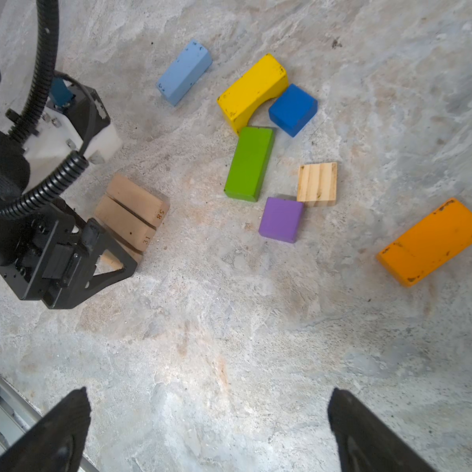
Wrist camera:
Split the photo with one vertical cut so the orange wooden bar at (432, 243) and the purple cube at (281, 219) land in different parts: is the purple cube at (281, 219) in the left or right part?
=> left
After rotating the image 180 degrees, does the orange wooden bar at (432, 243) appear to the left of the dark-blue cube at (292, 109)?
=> yes
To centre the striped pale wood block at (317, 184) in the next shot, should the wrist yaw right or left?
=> right
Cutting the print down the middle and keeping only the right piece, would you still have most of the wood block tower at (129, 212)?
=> no
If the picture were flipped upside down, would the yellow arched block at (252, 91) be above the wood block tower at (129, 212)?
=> no
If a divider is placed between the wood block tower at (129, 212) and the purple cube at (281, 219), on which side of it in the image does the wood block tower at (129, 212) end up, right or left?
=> left
